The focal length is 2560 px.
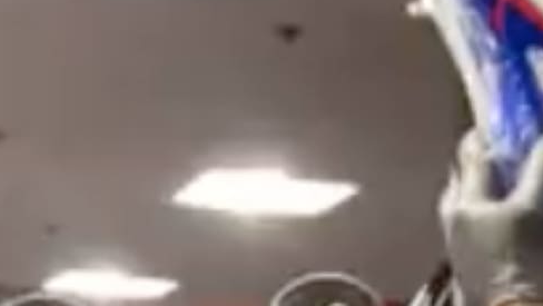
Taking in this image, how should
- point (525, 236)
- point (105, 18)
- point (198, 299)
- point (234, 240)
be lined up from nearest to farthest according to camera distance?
point (525, 236)
point (105, 18)
point (234, 240)
point (198, 299)

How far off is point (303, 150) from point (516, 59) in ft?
20.0

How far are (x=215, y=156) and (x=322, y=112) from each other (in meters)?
0.71

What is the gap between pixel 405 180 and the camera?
829cm

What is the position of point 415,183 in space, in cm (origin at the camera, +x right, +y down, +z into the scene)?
(47, 10, 833)

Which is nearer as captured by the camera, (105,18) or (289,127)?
(105,18)

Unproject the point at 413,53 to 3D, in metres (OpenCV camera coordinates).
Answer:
(0.36, -0.25, 6.56)

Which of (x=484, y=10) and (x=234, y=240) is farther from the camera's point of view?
(x=234, y=240)

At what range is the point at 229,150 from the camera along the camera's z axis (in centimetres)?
782

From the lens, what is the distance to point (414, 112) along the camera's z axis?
7280 millimetres

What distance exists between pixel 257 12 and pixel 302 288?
7.68ft

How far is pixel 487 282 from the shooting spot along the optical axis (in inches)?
63.7

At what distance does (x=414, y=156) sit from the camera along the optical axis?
7883mm

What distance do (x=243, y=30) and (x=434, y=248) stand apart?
333cm

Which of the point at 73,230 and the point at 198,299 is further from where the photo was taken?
the point at 198,299

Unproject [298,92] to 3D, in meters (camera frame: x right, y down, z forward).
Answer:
(0.08, -0.17, 7.09)

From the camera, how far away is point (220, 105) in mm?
7229

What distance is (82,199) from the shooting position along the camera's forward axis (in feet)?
28.7

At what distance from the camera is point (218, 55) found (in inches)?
263

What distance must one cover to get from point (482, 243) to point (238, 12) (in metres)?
4.65

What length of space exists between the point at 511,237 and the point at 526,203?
27 mm

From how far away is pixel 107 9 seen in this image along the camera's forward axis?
20.5ft

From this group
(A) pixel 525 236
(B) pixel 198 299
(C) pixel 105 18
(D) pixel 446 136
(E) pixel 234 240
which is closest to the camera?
(A) pixel 525 236
